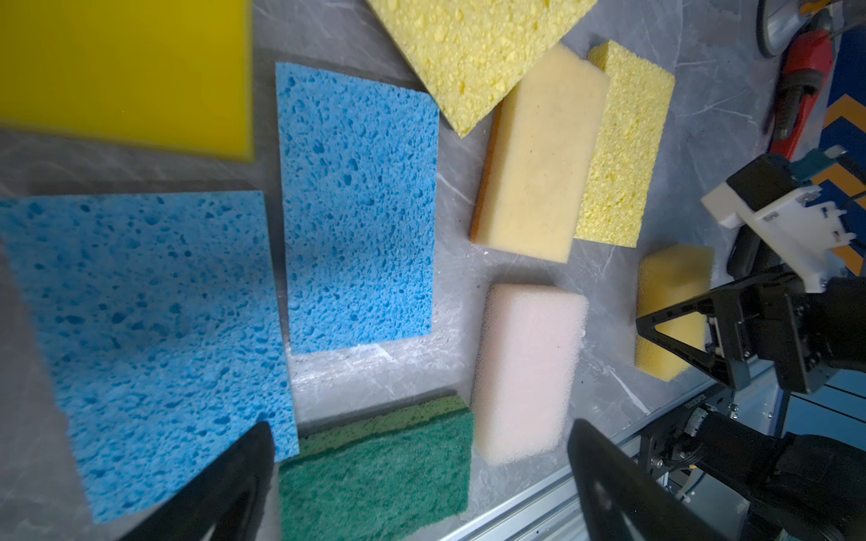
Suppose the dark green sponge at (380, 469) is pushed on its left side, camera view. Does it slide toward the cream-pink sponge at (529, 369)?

yes

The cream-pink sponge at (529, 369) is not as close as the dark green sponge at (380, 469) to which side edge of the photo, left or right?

left

